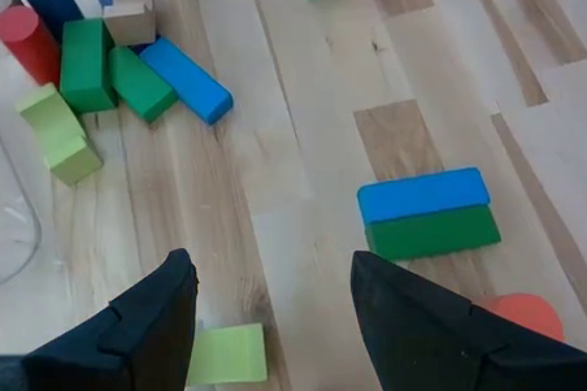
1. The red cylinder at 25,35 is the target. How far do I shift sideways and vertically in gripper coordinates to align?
14.5 cm to the left and 6.4 cm up
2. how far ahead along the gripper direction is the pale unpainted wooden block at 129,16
21.6 cm
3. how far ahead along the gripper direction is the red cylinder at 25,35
19.0 cm
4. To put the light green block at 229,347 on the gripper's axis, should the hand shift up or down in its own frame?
down
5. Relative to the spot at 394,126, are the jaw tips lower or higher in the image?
lower
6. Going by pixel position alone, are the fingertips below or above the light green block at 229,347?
above
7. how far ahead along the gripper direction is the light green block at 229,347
9.8 cm
